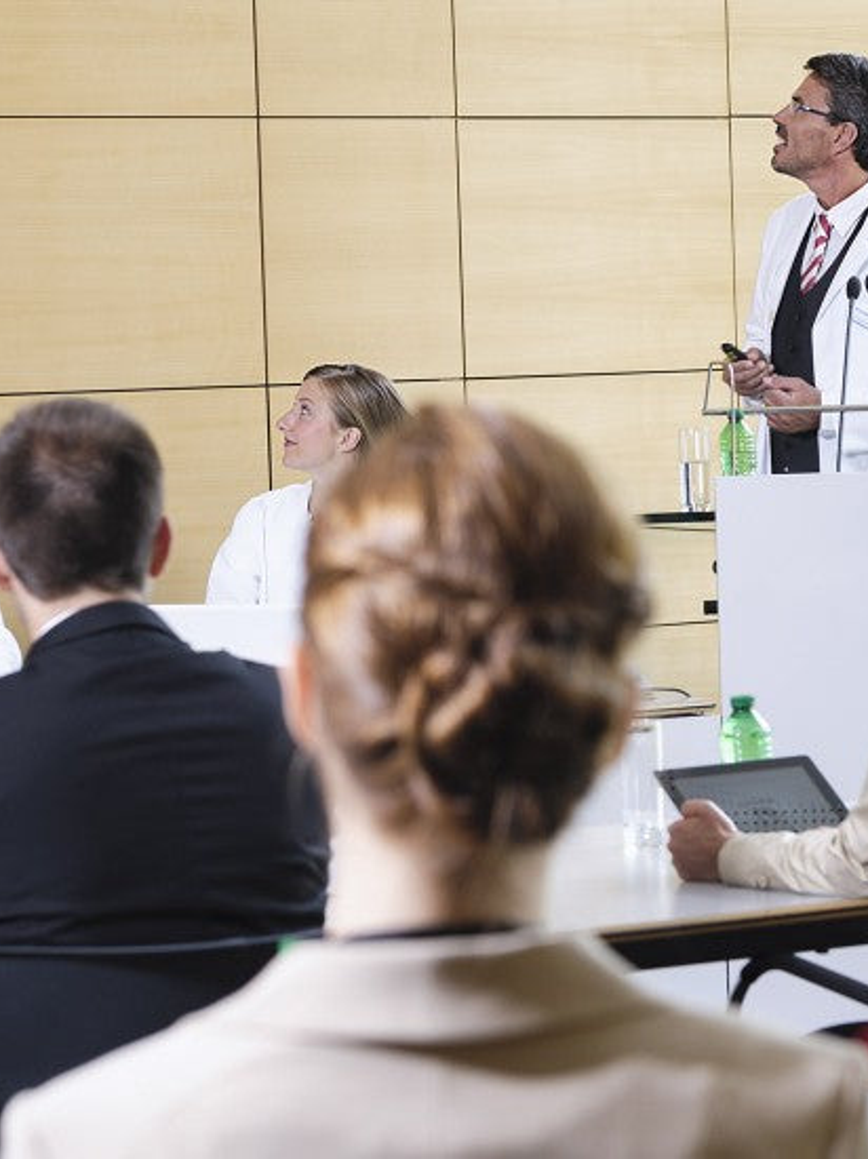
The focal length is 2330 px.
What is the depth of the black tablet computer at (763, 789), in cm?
317.6
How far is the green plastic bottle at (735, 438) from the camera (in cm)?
503.1
